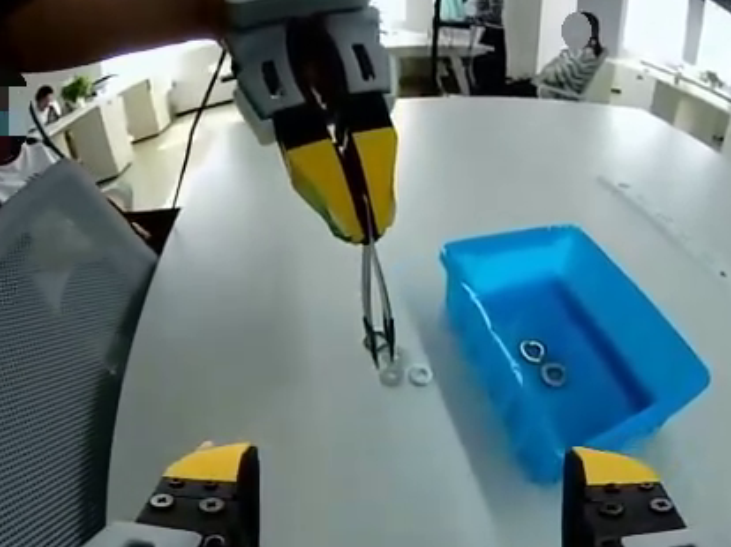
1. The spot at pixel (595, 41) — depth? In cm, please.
It's 149.4 cm away.
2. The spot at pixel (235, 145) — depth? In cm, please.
It's 62.1 cm away.
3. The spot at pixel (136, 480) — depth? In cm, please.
It's 18.0 cm away.
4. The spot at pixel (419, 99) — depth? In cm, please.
It's 77.0 cm away.
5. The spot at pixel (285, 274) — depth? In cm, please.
It's 32.6 cm away.
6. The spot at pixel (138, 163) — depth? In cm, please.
It's 291.9 cm away.
